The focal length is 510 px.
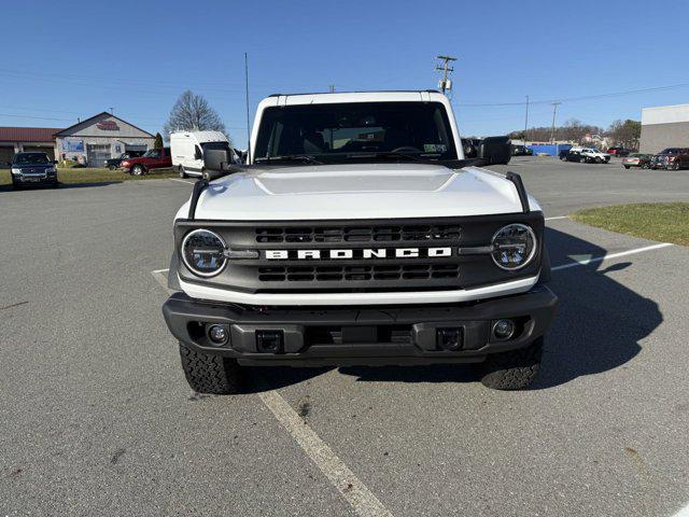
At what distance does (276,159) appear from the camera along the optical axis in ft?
13.4

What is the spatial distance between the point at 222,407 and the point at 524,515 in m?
1.75

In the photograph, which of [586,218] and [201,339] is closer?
[201,339]

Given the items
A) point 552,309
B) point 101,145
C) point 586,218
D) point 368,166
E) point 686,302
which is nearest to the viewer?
point 552,309

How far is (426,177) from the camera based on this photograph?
3.23 metres

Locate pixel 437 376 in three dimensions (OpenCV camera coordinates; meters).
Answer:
(0.62, 0.78, 3.38)

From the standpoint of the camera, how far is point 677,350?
12.4 ft

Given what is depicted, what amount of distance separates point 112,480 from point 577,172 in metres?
31.2

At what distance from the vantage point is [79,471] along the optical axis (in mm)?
2469

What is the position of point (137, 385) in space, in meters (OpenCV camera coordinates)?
(-1.36, 0.83, 3.35)

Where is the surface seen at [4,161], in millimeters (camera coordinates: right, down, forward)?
(-48496, -13911, 73000)

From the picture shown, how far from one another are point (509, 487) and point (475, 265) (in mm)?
1040

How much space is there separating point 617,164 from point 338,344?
160 ft

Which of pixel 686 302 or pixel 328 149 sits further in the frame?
pixel 686 302

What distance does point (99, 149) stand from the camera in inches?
2790

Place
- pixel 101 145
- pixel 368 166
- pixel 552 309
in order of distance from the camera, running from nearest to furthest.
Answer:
pixel 552 309
pixel 368 166
pixel 101 145

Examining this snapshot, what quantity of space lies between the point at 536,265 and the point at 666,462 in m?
1.11

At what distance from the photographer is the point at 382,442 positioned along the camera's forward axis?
268 cm

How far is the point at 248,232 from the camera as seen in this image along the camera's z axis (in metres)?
2.55

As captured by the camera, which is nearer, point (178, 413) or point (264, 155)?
point (178, 413)

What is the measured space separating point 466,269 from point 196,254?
1.39m

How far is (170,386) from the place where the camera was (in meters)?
3.33

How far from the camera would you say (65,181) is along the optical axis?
95.2ft
